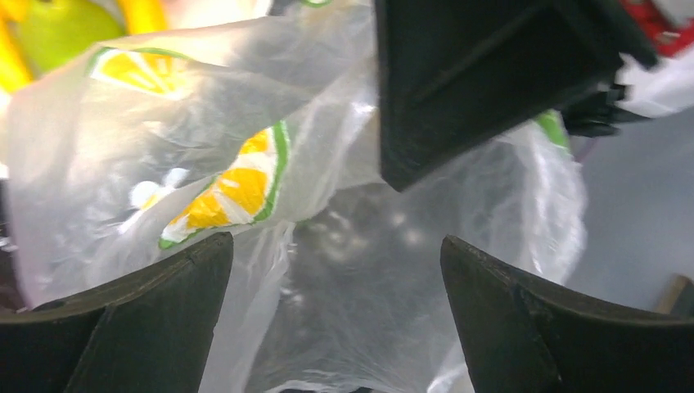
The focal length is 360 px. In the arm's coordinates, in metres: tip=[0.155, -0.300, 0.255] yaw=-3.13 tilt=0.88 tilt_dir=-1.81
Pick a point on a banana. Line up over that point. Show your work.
Banana: pixel (152, 22)
Where the gripper would land: (273, 208)
Error right in the image ≈ -0.108 m
Error up in the image ≈ 0.165 m
Image right, in the arm's axes = (cos(yaw), sin(yaw)) = (cos(-3.13), sin(-3.13)) = (-1.000, -0.012)
Image up, in the arm's axes = (-sin(yaw), cos(yaw)) = (0.012, -1.000)
Move = error right * image right + error up * image up = -0.108 * (-1.000, -0.012) + 0.165 * (0.012, -1.000) = (0.110, -0.164) m
Target = tip + move = (0.155, -0.300) + (0.110, -0.164) = (0.265, -0.464) m
Distance to move = sqrt(0.110^2 + (-0.164)^2) = 0.197 m
Already lined up (within 0.02 m)? 0.197 >= 0.02, so no
